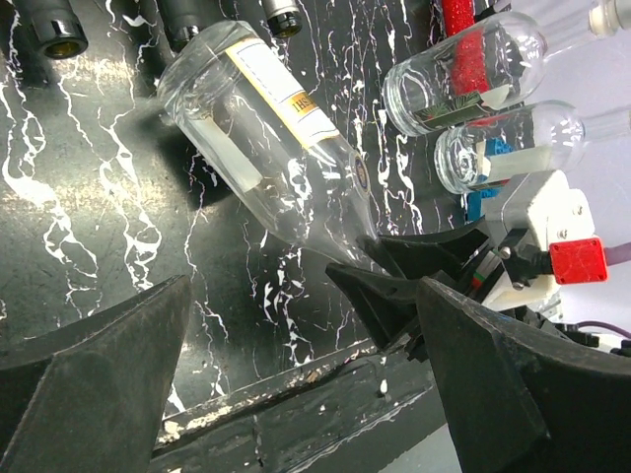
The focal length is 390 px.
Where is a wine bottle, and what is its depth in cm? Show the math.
Position in the image: (227, 91)
Opposite edges: (234, 192), (326, 115)
Size in the image = √((326 − 234)² + (192 − 115)²) = 120 px
Real size ≈ 8.4 cm
Distance from the camera = focal length × real size / size in the image = 390 × 8.4 / 120 = 27.3 cm
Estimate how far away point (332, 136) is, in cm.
26.6
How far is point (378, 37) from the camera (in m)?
0.475
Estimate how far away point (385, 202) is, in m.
0.460
